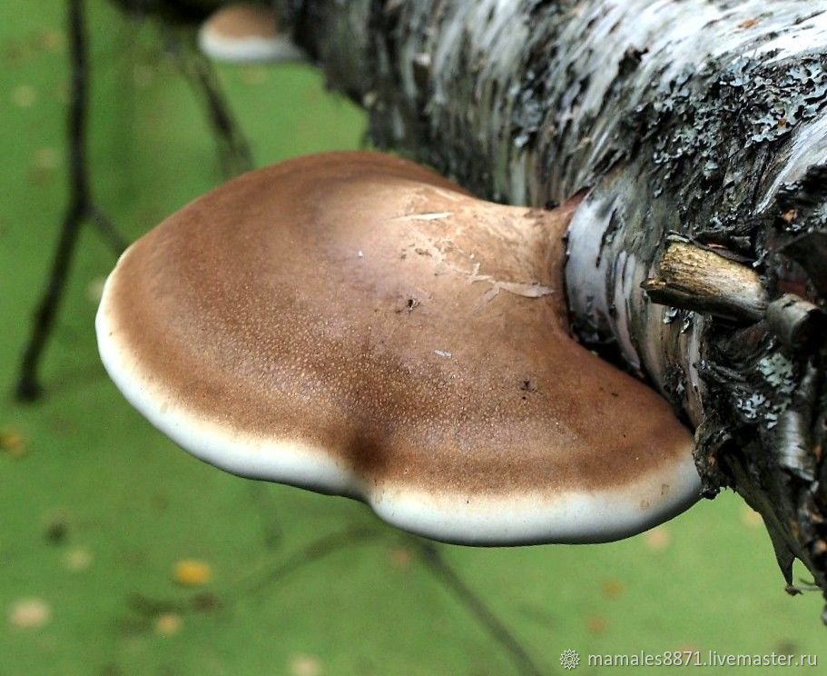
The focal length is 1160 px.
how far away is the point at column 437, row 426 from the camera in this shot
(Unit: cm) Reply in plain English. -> The depth of the point at column 437, row 426 is 29.2 cm.
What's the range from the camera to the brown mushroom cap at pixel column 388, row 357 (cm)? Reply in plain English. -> By my estimate, the brown mushroom cap at pixel column 388, row 357 is 29.7 cm from the camera.
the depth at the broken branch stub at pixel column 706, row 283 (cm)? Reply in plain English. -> From the lens, the broken branch stub at pixel column 706, row 283 is about 25.4 cm away.
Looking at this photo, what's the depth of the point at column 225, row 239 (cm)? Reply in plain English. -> The picture puts the point at column 225, row 239 at a depth of 32.2 cm.
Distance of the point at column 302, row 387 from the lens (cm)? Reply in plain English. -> The point at column 302, row 387 appears at a camera distance of 29.6 cm.
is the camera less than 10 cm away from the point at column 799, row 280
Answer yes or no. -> no
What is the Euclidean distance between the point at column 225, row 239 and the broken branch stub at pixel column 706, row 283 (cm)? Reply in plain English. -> From the point at column 225, row 239 to the broken branch stub at pixel column 706, row 283 it is 13.6 cm.
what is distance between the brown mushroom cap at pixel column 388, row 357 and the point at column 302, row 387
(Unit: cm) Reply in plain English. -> The distance separating the brown mushroom cap at pixel column 388, row 357 and the point at column 302, row 387 is roughly 2.3 cm.
